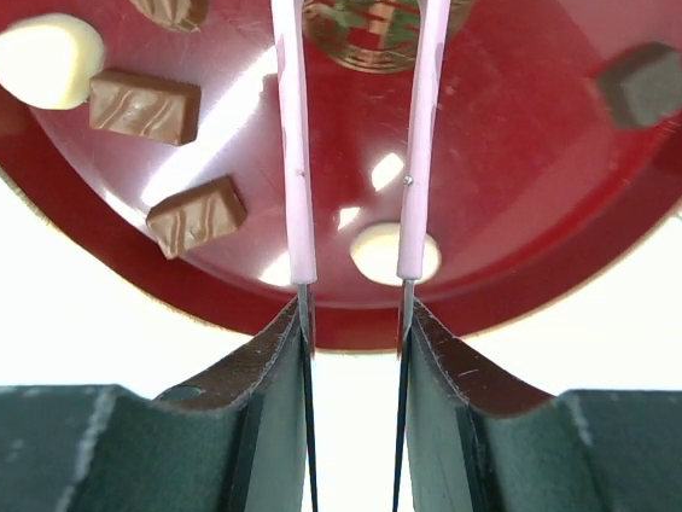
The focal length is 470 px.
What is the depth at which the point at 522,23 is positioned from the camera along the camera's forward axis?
17.7cm

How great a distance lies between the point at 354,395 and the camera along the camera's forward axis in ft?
0.828

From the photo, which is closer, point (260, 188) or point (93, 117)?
point (93, 117)

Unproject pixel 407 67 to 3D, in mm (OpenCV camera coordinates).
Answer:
(26, -73, 181)

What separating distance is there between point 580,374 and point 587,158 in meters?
0.124

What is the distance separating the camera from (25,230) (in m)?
0.204

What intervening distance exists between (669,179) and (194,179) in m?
0.198

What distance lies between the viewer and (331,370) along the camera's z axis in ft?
0.802

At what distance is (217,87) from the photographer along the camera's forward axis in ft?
0.590

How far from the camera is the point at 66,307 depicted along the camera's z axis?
8.68 inches

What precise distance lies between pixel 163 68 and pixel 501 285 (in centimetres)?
16.9

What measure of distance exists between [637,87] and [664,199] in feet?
0.162

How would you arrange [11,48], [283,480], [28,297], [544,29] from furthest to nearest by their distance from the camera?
[28,297] > [544,29] > [11,48] > [283,480]

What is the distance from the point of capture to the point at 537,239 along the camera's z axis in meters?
0.216

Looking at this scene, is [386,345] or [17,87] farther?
[386,345]

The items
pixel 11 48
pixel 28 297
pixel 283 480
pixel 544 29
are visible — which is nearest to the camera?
pixel 283 480

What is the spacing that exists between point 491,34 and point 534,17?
0.057 ft

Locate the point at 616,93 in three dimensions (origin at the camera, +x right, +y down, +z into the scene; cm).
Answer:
(11.0, -6.5, 18.1)

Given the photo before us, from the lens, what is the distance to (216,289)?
0.684 feet

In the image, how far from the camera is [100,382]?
0.238 m

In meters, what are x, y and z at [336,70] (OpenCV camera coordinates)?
(-0.002, -0.071, 0.180)

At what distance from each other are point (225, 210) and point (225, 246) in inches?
1.03

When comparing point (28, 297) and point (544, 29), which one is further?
point (28, 297)
